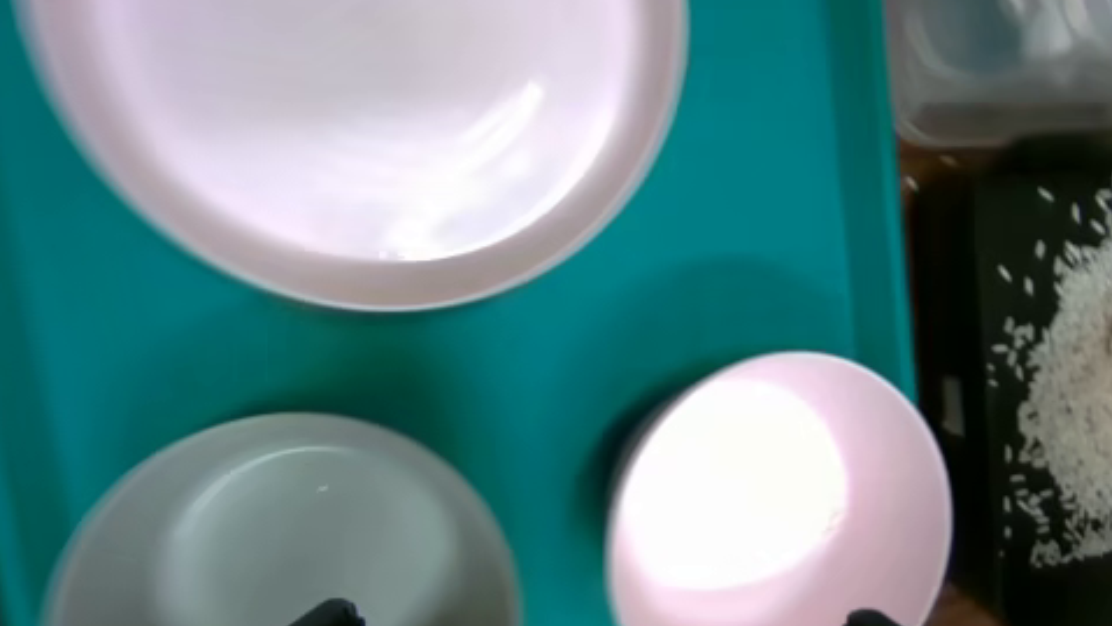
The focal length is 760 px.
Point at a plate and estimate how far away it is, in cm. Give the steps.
Location: (350, 96)
Endpoints: (73, 132), (664, 132)
Size in the image = 664 - 73 = 591 px
True size: about 17.1 cm
Depth = focal length * true size / size in the image = 760 * 17.1 / 591 = 22.0 cm
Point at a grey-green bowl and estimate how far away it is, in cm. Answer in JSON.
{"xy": [266, 571], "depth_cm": 24.1}
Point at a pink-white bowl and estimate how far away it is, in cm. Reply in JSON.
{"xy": [780, 524], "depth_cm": 28.6}
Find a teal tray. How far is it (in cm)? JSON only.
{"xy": [754, 259], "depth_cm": 27.8}
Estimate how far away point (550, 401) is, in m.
0.26
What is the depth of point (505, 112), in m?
0.25
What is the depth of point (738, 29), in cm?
27.0
